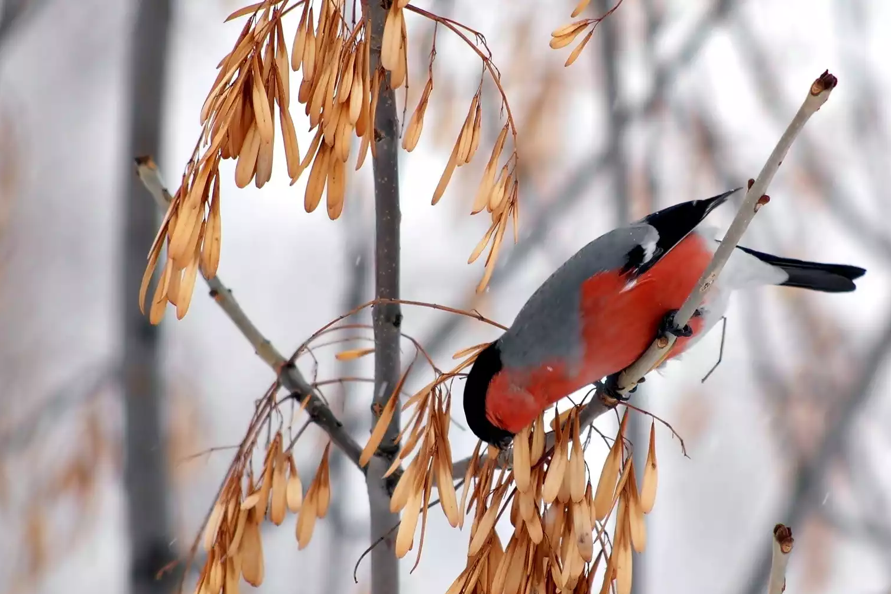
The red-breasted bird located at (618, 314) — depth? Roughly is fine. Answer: Roughly 50 centimetres
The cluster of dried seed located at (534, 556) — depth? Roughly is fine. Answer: Roughly 40 centimetres
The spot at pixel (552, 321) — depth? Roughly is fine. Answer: Roughly 49 centimetres
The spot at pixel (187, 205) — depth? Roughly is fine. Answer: Roughly 37 centimetres
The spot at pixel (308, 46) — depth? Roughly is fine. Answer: Roughly 38 centimetres
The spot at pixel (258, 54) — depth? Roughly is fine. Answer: Roughly 38 centimetres
